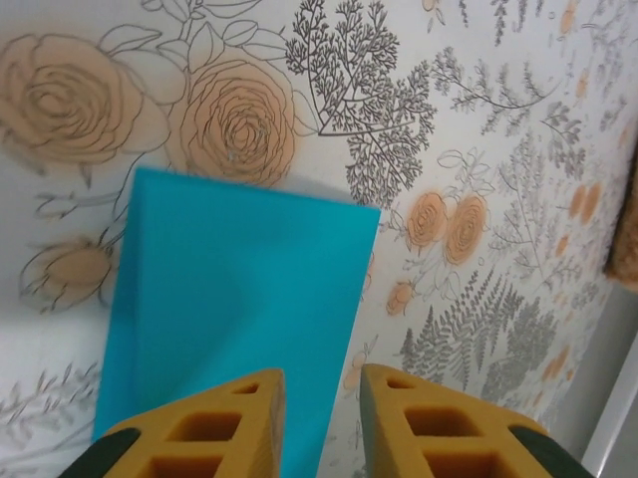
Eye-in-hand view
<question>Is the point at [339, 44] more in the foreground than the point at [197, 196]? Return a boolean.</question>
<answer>false</answer>
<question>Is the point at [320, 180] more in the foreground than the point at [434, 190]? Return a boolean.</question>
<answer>true</answer>
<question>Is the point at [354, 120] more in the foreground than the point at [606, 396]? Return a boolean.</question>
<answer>true</answer>
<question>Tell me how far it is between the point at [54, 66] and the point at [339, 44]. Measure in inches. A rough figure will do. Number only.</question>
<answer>3</answer>
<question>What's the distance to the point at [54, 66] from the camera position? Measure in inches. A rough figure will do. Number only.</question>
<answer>3</answer>
